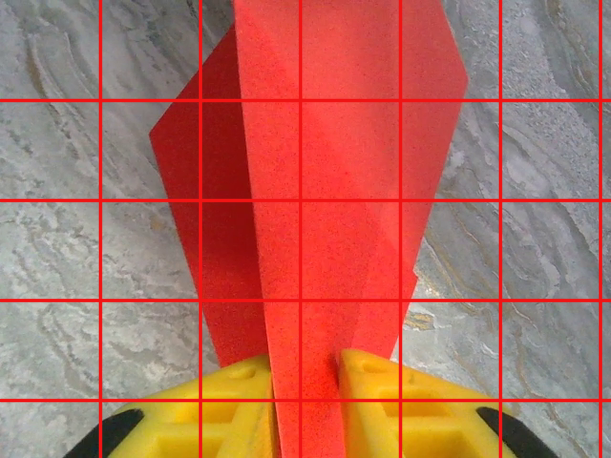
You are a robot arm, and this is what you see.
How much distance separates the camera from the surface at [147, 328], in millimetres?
101
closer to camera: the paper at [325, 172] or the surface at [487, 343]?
paper at [325, 172]
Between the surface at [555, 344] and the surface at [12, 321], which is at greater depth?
surface at [555, 344]
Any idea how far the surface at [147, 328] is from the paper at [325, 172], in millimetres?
67
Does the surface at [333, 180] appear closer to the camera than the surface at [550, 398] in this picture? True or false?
True
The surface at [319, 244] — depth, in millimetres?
107
